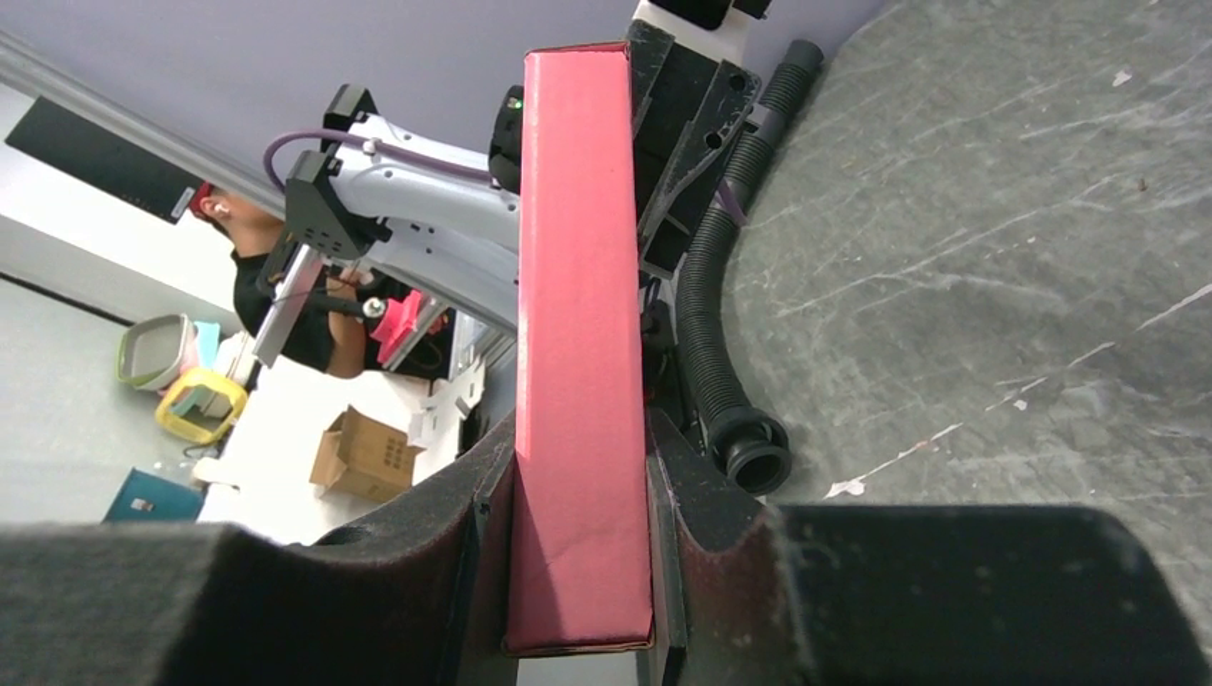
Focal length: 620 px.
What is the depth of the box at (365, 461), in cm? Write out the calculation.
Physical size ≈ 32.7 cm
Endpoints: (356, 495), (377, 422)
Size in the image = √((377 - 356)² + (495 - 422)²) = 76 px
Depth = focal length · physical size / size in the image = 620 · 32.7 / 76 = 266.8 cm
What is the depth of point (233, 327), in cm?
295.8
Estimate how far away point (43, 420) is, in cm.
257.0
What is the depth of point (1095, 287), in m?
0.398
